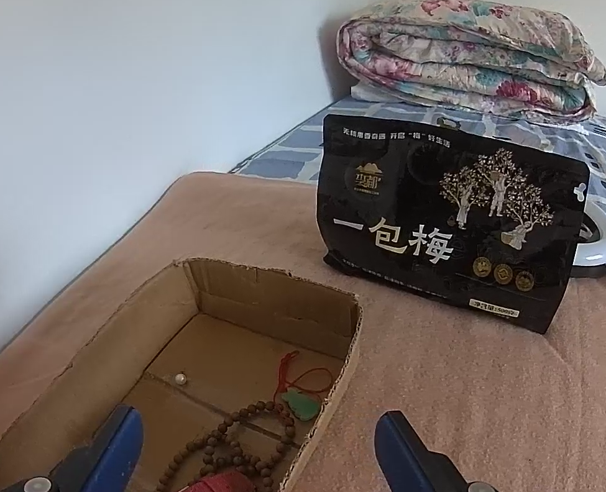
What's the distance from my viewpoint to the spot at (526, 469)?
Approximately 19.2 centimeters.
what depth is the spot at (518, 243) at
Approximately 27.7 centimeters.
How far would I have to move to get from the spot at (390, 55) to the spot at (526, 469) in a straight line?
Approximately 99.9 centimeters.
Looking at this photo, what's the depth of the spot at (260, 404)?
Approximately 24.4 centimeters.
